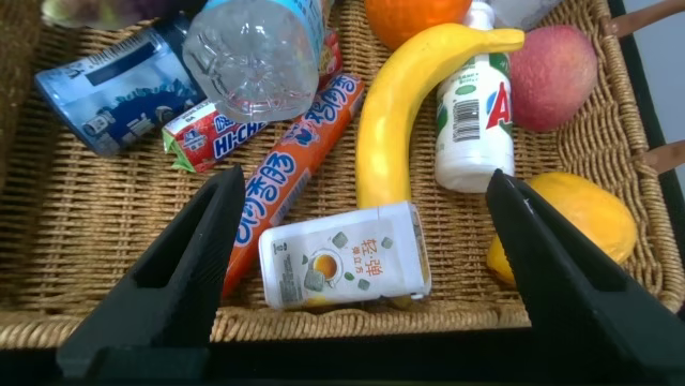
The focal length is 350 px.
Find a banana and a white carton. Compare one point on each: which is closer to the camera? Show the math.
Banana: at (391, 118), depth ≈ 21.4 cm
White carton: at (343, 258), depth ≈ 16.5 cm
Depths: 16.5 < 21.4
Closer: white carton
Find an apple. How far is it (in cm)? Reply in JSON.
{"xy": [552, 64], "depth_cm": 24.1}
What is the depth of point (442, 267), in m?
0.242
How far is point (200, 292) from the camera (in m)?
0.086
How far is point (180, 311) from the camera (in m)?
0.073
